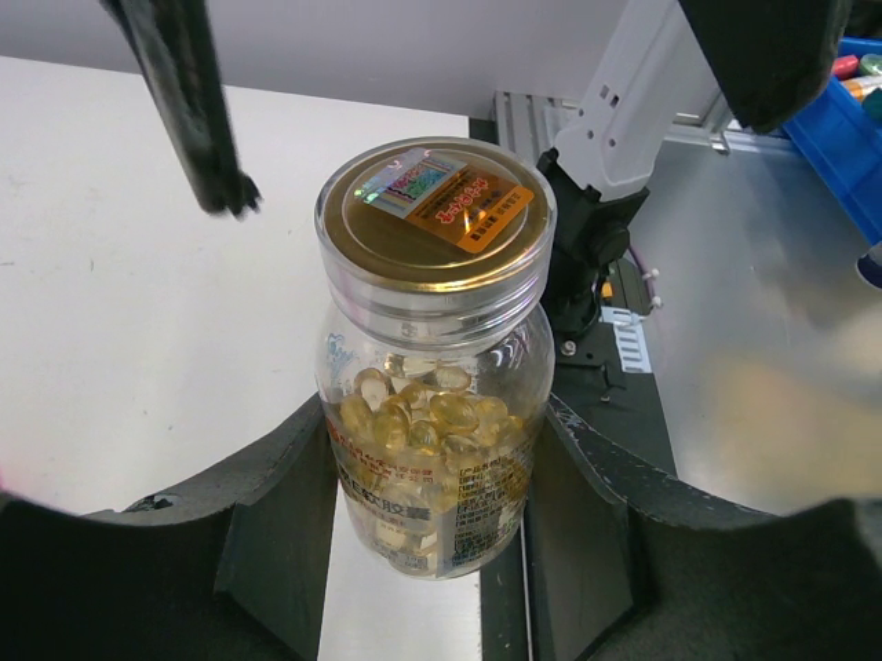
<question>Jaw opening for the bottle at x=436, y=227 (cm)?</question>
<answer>About 4.9 cm.</answer>
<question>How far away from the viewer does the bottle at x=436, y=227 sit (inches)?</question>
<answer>About 3.3 in.</answer>
